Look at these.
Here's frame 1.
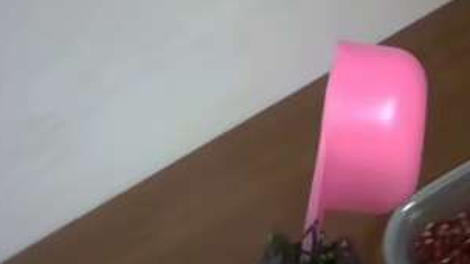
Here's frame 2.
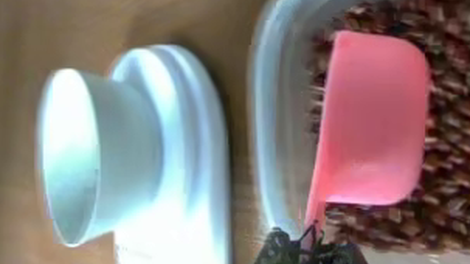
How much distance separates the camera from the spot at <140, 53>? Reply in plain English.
38.2 centimetres from the camera.
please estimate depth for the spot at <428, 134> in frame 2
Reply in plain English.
It's roughly 17.5 centimetres from the lens.
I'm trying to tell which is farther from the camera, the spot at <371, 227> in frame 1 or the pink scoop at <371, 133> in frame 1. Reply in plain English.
That would be the spot at <371, 227> in frame 1.
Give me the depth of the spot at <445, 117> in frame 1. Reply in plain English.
47.5 centimetres from the camera.
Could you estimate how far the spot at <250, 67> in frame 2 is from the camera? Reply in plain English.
About 34.0 centimetres from the camera.
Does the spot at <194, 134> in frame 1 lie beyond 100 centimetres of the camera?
no
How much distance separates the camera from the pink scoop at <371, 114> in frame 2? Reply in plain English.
About 11.1 centimetres.
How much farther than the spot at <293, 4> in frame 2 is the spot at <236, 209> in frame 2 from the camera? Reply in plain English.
17.2 centimetres more distance.
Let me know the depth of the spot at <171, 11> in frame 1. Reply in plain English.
It's 58.3 centimetres away.
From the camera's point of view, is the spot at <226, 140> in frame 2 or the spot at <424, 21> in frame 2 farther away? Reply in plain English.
It would be the spot at <226, 140> in frame 2.
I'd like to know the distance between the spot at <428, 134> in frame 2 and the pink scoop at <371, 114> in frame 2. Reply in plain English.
7.5 centimetres or so.
